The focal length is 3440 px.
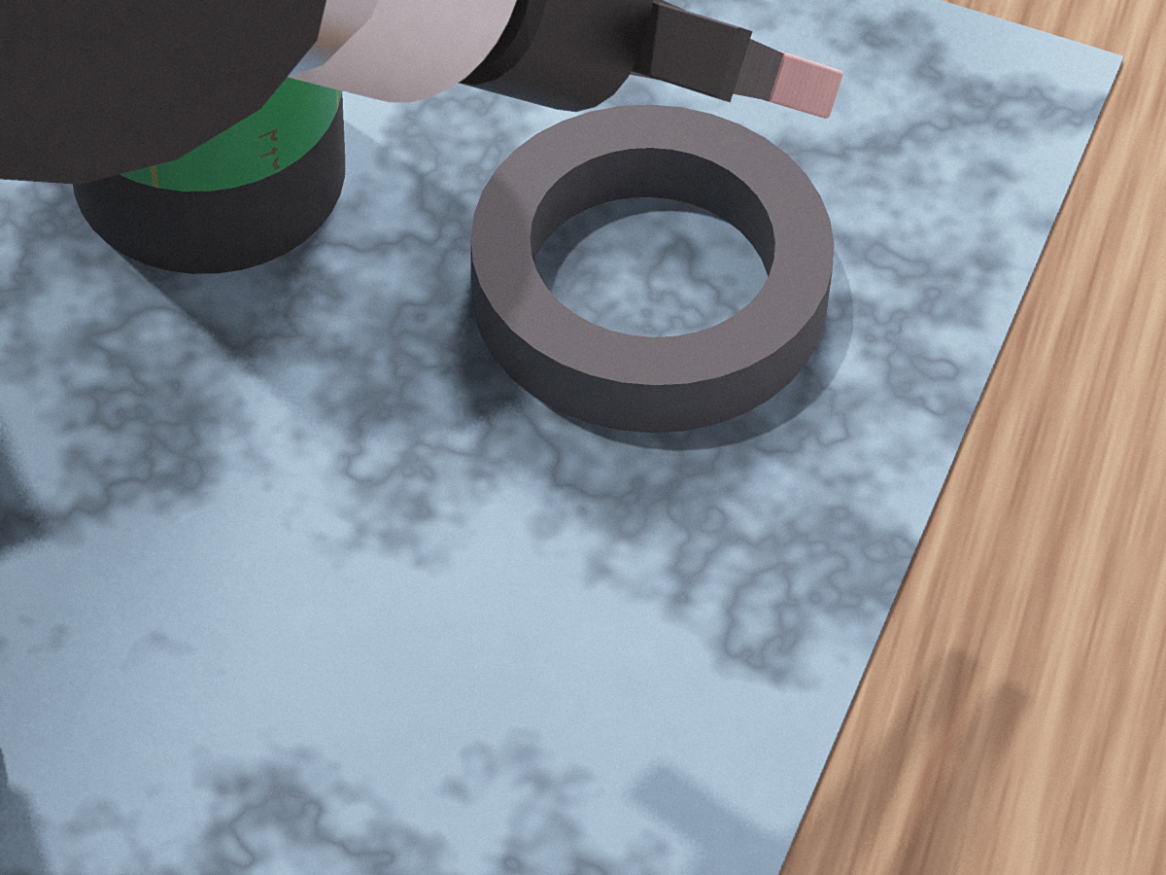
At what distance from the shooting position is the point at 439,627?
3.303 feet

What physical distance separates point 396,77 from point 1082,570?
0.370 meters

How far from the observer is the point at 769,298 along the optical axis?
3.452 feet

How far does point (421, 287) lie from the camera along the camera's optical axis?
1.082 metres

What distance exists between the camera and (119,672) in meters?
0.995

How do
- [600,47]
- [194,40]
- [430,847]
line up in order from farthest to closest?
[430,847], [600,47], [194,40]

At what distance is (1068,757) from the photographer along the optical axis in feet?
3.244

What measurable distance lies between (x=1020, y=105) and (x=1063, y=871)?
0.938 feet

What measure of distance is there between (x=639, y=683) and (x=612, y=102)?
0.225m

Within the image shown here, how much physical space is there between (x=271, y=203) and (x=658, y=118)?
0.417 feet

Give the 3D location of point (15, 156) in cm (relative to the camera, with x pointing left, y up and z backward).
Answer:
(10.8, 5.3, -65.4)

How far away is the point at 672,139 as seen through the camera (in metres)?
1.090

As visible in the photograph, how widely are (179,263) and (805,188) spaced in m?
0.198

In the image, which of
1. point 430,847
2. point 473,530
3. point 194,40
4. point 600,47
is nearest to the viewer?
point 194,40

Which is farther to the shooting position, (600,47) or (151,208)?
(151,208)

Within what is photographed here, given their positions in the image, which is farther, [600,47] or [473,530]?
[473,530]

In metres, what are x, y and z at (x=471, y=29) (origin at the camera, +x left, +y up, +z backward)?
(0.024, 0.086, -0.730)

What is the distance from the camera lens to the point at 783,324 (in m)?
1.047

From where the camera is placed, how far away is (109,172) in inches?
26.26

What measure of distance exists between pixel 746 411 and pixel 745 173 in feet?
0.261

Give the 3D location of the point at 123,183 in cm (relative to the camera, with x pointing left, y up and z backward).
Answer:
(14.1, 7.8, -105.6)

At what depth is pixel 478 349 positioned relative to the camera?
1068 mm
